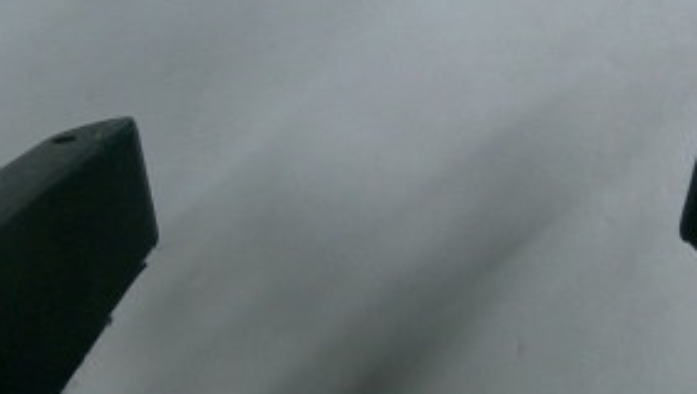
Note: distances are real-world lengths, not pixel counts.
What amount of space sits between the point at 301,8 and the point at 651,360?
4.66 inches

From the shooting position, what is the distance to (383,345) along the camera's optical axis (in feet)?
0.420

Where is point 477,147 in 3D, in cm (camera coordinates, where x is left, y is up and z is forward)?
(-3.0, 1.1, 12.1)

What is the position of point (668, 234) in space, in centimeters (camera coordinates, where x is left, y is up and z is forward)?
(-7.7, -0.9, 12.4)

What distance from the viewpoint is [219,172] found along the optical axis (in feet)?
0.401

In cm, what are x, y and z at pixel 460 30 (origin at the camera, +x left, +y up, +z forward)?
(-2.5, 3.7, 11.7)

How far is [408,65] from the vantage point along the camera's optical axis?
0.118 metres

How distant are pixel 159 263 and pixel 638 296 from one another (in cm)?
11.3

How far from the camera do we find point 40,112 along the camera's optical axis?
0.121 m

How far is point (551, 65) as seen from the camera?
11.8cm

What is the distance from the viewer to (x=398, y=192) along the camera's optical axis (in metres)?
0.123

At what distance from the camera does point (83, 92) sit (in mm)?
120

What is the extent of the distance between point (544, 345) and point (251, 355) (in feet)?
0.227

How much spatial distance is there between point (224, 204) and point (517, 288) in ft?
0.231

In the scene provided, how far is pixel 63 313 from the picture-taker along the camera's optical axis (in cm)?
6.8

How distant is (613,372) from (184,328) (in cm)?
10.3

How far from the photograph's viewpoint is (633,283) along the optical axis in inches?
4.95
